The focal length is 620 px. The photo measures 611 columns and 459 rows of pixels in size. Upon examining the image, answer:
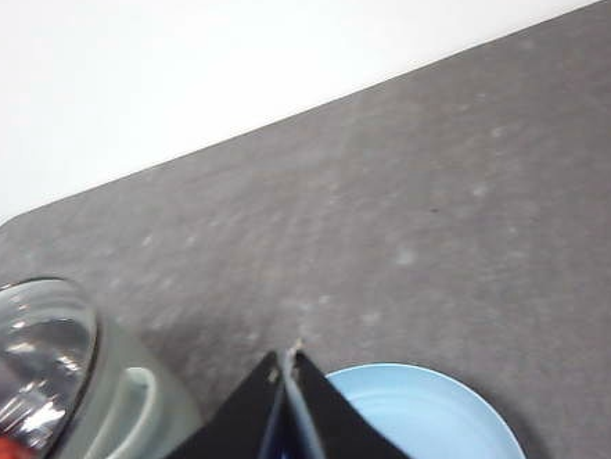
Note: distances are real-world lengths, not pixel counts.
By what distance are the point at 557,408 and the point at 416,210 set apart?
0.774 feet

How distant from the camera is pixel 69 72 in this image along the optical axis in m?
0.872

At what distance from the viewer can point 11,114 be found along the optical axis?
941 millimetres

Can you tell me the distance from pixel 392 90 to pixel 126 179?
1.460ft

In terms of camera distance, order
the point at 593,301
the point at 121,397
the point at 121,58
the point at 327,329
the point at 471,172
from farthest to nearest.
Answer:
the point at 121,58 → the point at 471,172 → the point at 327,329 → the point at 593,301 → the point at 121,397

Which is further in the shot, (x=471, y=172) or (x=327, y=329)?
(x=471, y=172)

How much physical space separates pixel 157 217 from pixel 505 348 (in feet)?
1.713

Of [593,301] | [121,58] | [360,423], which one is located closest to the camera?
[360,423]

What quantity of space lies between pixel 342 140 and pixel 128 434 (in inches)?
17.90

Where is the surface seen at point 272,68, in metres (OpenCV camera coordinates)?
(-0.043, -0.207, 0.810)

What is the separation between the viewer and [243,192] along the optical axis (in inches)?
29.14

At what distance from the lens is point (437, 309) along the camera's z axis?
0.454 meters

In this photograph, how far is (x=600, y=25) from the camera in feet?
2.097

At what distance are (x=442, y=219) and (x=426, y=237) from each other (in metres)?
0.022

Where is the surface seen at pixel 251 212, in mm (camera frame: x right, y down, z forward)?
(-60, -19, 692)

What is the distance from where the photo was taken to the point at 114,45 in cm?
83.0

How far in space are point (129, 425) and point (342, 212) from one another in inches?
12.51

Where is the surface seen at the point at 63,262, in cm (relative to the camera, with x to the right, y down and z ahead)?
(-32.7, 4.5, 83.4)

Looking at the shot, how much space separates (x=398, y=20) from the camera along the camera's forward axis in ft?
2.422

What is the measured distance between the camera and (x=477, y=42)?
2.420ft

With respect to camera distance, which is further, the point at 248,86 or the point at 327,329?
the point at 248,86

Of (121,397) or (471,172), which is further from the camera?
(471,172)

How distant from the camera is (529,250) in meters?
0.455
